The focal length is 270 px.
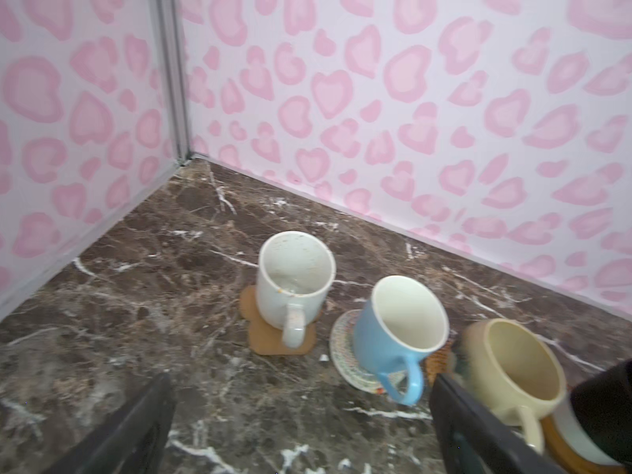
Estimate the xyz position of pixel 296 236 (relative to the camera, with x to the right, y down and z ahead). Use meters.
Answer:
(-0.027, -0.001, 0.341)

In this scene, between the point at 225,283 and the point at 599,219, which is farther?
the point at 599,219

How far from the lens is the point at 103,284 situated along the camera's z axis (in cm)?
33.7

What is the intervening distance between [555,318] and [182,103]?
792 mm

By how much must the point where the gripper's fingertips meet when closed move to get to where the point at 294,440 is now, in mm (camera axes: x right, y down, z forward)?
(-17, 151, 188)

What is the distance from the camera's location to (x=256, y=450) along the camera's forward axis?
0.268 m

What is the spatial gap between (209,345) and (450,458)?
300 mm

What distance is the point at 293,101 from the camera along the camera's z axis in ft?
1.587

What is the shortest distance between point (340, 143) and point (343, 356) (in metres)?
0.352

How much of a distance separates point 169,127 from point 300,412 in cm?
55.3

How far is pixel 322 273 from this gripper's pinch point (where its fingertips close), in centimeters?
24.8

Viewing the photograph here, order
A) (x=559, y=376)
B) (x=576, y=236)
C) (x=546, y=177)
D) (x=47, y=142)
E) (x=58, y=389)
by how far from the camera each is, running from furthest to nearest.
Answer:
(x=576, y=236)
(x=546, y=177)
(x=47, y=142)
(x=559, y=376)
(x=58, y=389)

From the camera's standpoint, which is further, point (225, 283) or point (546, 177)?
point (546, 177)

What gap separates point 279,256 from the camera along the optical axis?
354mm

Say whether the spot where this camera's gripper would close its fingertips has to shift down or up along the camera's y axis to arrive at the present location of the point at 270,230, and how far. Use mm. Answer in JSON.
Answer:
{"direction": "up", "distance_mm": 62}

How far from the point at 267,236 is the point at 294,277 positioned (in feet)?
0.352

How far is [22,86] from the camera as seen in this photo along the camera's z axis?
291 millimetres

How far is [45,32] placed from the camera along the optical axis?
0.296 meters

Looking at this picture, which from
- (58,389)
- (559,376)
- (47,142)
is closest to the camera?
(58,389)

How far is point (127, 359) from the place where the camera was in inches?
11.39

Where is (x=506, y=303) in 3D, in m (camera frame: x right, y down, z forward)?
(0.334, 0.109, 0.491)

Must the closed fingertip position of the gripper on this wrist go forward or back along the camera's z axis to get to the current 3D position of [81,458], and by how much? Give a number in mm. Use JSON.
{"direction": "back", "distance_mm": 37}

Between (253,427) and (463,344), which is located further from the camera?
(463,344)

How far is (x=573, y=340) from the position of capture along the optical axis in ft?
1.540

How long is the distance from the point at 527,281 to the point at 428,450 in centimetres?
39.3

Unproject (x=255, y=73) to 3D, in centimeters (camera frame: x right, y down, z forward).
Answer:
(-10.9, -27.4, 46.8)

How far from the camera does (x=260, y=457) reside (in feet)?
0.868
